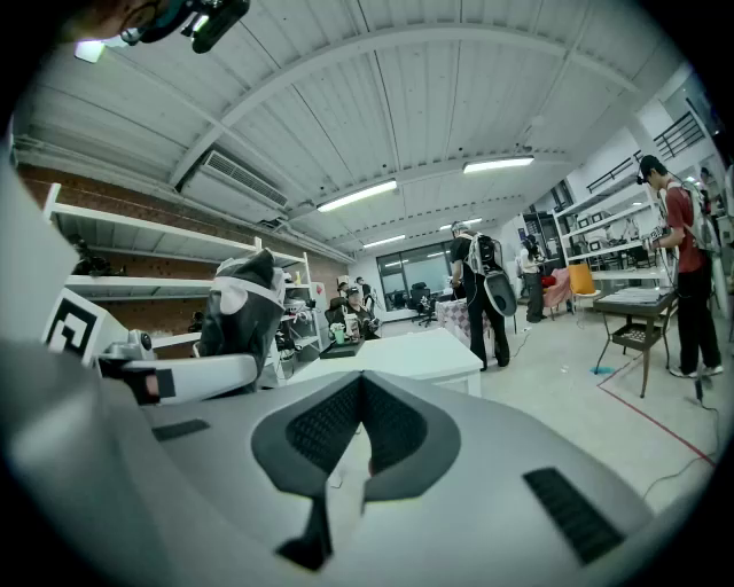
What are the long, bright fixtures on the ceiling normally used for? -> They are used to light up the room.
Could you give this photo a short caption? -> People working in a busy robotics workshop
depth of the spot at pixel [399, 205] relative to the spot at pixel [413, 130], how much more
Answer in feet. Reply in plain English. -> Along the optical axis, the spot at pixel [399, 205] is offset behind the spot at pixel [413, 130] by 6.4 feet.
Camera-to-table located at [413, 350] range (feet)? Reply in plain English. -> Along the camera's viewing axis, the table located at [413, 350] is 2.8 feet out.
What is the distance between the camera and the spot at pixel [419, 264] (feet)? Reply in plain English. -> From where the picture was taken, the spot at pixel [419, 264] is about 16.4 feet away.
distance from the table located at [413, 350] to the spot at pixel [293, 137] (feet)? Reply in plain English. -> Taking depth into account, the table located at [413, 350] and the spot at pixel [293, 137] are 7.5 feet apart.
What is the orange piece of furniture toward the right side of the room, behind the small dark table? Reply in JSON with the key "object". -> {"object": "chair"}
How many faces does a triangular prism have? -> Five
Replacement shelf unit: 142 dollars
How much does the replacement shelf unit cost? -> 142 dollars
